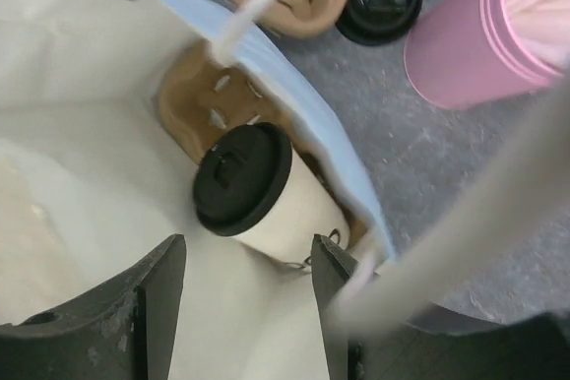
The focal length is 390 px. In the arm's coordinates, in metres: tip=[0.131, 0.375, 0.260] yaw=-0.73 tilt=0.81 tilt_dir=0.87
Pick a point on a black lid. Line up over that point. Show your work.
Black lid: pixel (242, 174)
Where the gripper would land: (253, 214)
Gap right in the picture ≈ -0.006 m
Gap up in the picture ≈ 0.025 m
Picture right, in the arm's axes = (cos(yaw), sin(yaw)) = (cos(-0.73), sin(-0.73)) = (0.745, -0.667)
Picture up, in the arm's axes = (-sin(yaw), cos(yaw)) = (0.667, 0.745)
Move = gap right * picture right + gap up * picture up = -0.006 * (0.745, -0.667) + 0.025 * (0.667, 0.745) = (0.012, 0.023) m
New position = tip + move = (0.131, 0.375) + (0.012, 0.023) = (0.143, 0.398) m
Distance to move = sqrt(0.012^2 + 0.023^2) = 0.026 m
Already lined up (within 0.02 m)? 0.026 >= 0.02, so no
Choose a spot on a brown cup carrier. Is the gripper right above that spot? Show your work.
Brown cup carrier: pixel (310, 6)
Where the gripper would land: (253, 214)
Gap right in the picture ≈ 0.053 m
Gap up in the picture ≈ 0.183 m
Picture right, in the arm's axes = (cos(yaw), sin(yaw)) = (cos(-0.73), sin(-0.73)) = (0.745, -0.667)
Picture up, in the arm's axes = (-sin(yaw), cos(yaw)) = (0.667, 0.745)
Move = gap right * picture right + gap up * picture up = 0.053 * (0.745, -0.667) + 0.183 * (0.667, 0.745) = (0.162, 0.101) m
New position = tip + move = (0.131, 0.375) + (0.162, 0.101) = (0.293, 0.476) m
Distance to move = sqrt(0.162^2 + 0.101^2) = 0.191 m
Lined up (within 0.02 m)? 0.191 >= 0.02, so no
